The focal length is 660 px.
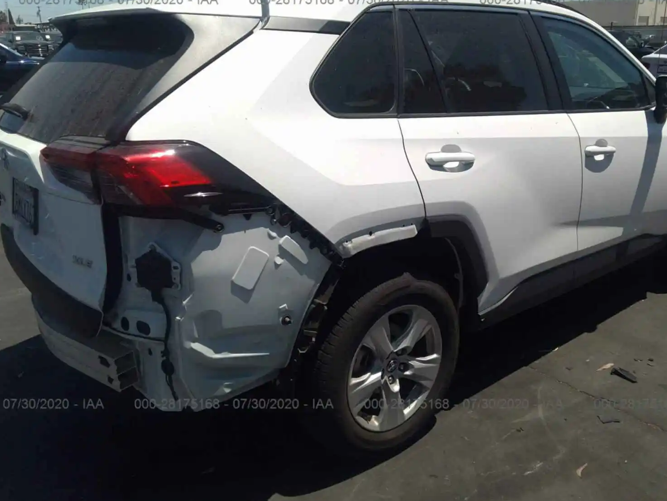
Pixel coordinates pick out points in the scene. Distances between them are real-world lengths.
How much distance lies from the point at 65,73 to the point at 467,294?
2079 mm

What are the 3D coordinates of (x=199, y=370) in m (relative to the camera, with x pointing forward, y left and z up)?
(2.36, 0.47, -0.42)

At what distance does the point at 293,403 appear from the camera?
2.69 metres

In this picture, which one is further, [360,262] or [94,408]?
[94,408]

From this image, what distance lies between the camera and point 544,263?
11.2 ft

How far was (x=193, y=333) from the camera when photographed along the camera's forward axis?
229cm

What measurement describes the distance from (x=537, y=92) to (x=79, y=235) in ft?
7.59

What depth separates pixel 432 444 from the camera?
10.2 ft

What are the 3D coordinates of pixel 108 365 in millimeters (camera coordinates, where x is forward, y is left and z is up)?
(2459, 825, -422)

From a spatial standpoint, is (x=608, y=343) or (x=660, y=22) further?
(x=660, y=22)

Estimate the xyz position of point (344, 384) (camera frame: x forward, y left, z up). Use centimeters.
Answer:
(268, -5, -54)

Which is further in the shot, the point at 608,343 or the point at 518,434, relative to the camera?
the point at 608,343

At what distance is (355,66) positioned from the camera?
8.84ft

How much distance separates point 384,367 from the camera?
2.86 meters

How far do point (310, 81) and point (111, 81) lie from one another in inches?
30.4

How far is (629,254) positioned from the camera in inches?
161

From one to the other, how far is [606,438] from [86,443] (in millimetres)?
2472

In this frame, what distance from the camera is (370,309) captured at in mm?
2660

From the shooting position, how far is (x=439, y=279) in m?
3.04

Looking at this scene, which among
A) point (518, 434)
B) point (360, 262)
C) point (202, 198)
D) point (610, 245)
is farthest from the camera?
point (610, 245)

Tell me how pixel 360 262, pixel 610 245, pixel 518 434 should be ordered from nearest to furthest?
pixel 360 262, pixel 518 434, pixel 610 245

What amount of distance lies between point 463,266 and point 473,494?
98 cm

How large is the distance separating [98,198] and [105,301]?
0.37 m
